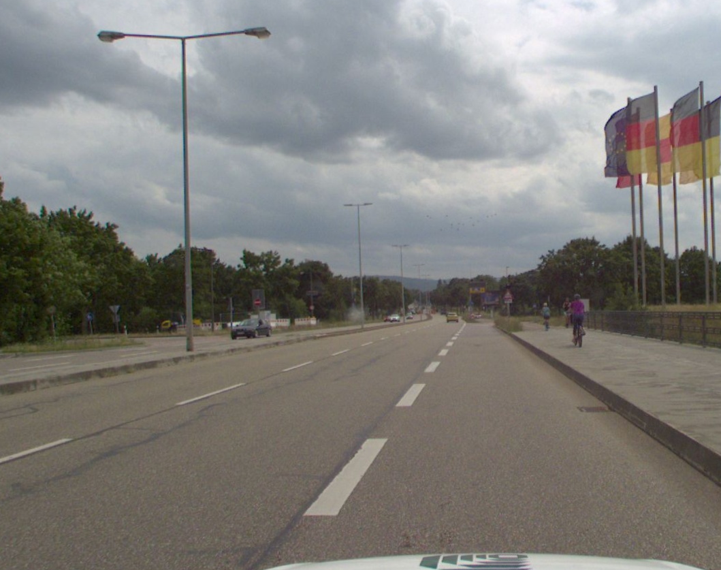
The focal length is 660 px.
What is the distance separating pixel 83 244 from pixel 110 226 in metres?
5.76

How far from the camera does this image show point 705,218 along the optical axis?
2007 inches

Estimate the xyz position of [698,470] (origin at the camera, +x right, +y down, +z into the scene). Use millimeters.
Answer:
(3188, 1719, 5703)

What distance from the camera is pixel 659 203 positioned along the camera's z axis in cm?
5252

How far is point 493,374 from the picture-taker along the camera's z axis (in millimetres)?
15150

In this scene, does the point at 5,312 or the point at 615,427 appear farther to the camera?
the point at 5,312

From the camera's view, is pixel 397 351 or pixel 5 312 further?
pixel 5 312

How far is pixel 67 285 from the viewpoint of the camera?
45.3 metres

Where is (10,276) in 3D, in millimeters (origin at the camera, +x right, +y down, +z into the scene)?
(-17800, -328, 38165)

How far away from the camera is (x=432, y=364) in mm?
18339

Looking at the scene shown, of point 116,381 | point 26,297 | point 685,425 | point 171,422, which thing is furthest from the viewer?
point 26,297

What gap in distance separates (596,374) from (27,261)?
33.6 metres

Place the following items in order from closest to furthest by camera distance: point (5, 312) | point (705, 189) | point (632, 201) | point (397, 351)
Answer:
point (397, 351) < point (5, 312) < point (705, 189) < point (632, 201)

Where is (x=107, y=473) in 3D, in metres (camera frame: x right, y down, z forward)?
(-2.34, 1.80, 6.78)

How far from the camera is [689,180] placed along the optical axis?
2255 inches

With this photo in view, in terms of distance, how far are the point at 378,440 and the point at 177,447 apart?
2.29m

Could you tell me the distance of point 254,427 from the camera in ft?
29.9

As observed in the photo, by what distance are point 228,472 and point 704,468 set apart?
4.51m

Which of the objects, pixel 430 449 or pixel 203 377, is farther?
pixel 203 377

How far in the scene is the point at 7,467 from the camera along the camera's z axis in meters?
7.28

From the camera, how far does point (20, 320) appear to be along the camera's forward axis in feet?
141

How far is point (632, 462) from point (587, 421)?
247cm

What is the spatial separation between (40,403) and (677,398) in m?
10.2
